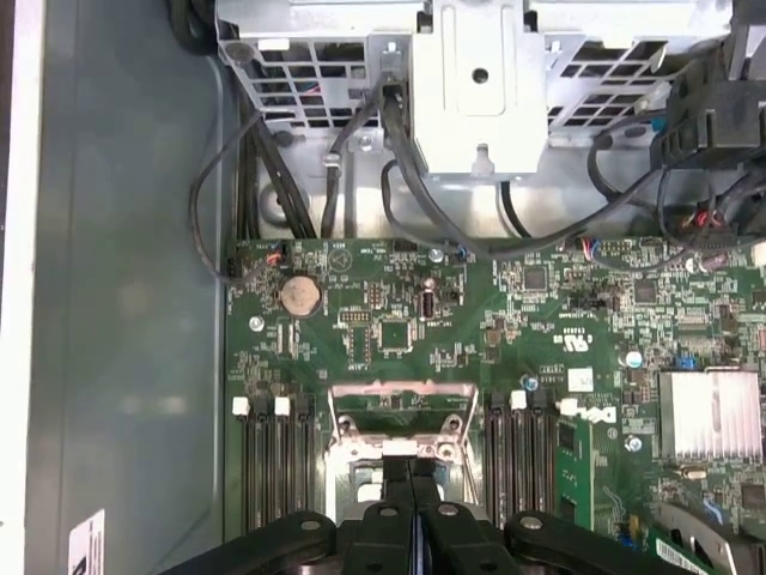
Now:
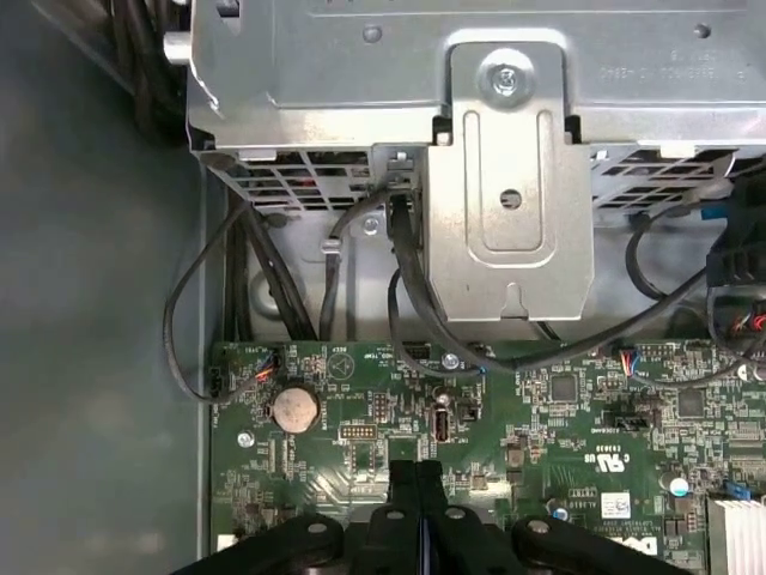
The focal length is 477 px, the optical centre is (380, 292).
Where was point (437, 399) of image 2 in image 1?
[424, 284]
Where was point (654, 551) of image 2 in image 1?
[613, 419]
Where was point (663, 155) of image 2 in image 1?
[606, 45]
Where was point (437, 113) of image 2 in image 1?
[421, 8]
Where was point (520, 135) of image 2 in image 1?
[487, 25]
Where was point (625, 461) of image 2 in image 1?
[588, 342]
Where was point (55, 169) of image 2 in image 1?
[116, 33]
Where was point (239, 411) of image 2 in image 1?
[251, 299]
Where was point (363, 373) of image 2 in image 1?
[359, 265]
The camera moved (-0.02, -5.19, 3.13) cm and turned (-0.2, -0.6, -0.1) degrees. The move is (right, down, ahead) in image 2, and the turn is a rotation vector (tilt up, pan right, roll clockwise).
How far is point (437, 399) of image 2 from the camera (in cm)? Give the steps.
In image 1: (424, 284)
Lens distortion: small
Corrected for the turn = (424, 284) rotated by (0.2, 0.6, 0.1) degrees = (429, 282)
Parallax in y = 282 − 399 = -117 px
Pixels from centre = 282 − 292 = -10 px
Depth = (focal length × move down − pixels from centre × move ahead) ÷ parallax = (477 × (-5.19) − (-10) × 3.13) ÷ (-117) = (-2475.63 − (-31.3)) ÷ (-117) = -2444.33 ÷ (-117) = 20.9 cm
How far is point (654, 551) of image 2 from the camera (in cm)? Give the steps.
In image 1: (613, 419)
Lens distortion: small
Corrected for the turn = (613, 419) rotated by (0.2, 0.6, 0.1) degrees = (619, 418)
Parallax in y = 418 − 551 = -133 px
Pixels from centre = 418 − 292 = 126 px
Depth = (focal length × move down − pixels from centre × move ahead) ÷ parallax = (477 × (-5.19) − 126 × 3.13) ÷ (-133) = (-2475.63 − 394.38) ÷ (-133) = -2870.01 ÷ (-133) = 21.6 cm
